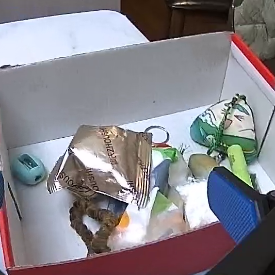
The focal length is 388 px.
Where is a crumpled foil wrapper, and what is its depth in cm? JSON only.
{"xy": [104, 159], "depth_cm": 33.8}
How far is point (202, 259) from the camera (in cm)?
28.6
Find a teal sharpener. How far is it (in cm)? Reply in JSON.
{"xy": [30, 169], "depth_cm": 38.6}
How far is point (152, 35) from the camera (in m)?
2.013
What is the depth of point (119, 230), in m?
0.307
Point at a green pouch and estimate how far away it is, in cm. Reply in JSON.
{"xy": [223, 128], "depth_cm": 39.0}
